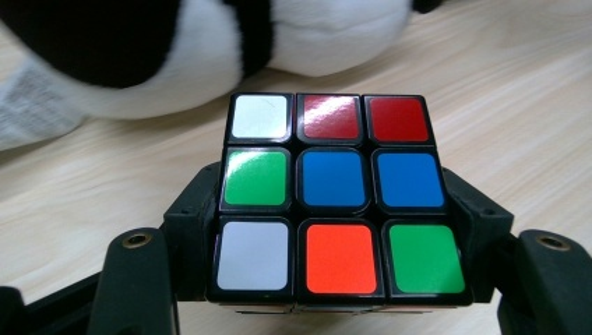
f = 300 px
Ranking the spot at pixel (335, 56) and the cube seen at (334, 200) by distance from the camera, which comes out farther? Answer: Of the spot at pixel (335, 56) and the cube seen at (334, 200), the more distant from the viewpoint is the spot at pixel (335, 56).
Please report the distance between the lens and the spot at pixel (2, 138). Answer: The distance from the camera to the spot at pixel (2, 138) is 0.147 m.
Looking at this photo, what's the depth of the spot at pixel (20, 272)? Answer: The spot at pixel (20, 272) has a depth from the camera of 0.131 m.
